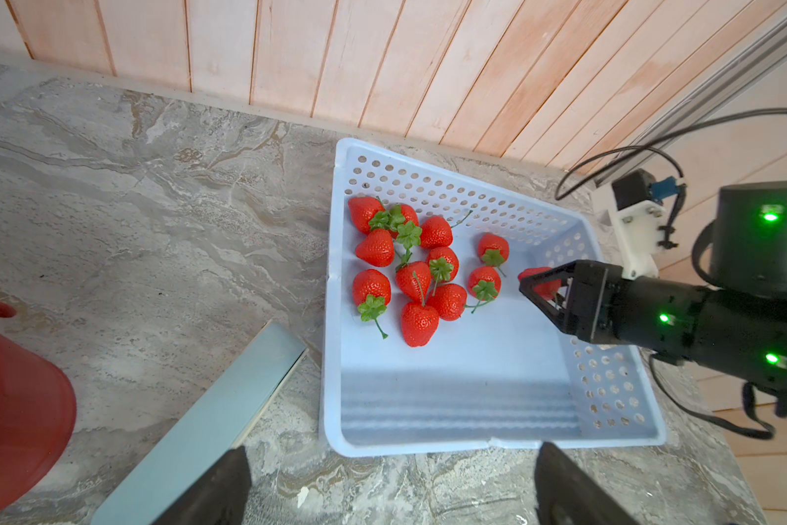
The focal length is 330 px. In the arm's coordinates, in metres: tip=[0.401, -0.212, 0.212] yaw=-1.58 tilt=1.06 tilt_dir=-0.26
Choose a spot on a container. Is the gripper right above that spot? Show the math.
Container: at (506, 383)
Where the gripper would land: (286, 474)
Gap right in the picture: about 0.222 m
Gap up in the picture: about 0.081 m
Picture right, in the arm's axes = (cos(yaw), sin(yaw)) = (cos(-1.58), sin(-1.58)) = (-0.009, -1.000)
Picture up, in the arm's axes = (-sin(yaw), cos(yaw)) = (1.000, -0.009)
Move = gap right * picture right + gap up * picture up = 0.222 * (-0.009, -1.000) + 0.081 * (1.000, -0.009) = (0.079, -0.223) m
Target = tip + move = (0.401, -0.212) + (0.079, -0.223) = (0.480, -0.435) m
Length of the move = sqrt(0.079^2 + (-0.223)^2) = 0.237 m
Lined up (within 0.02 m)? 0.237 >= 0.02, so no
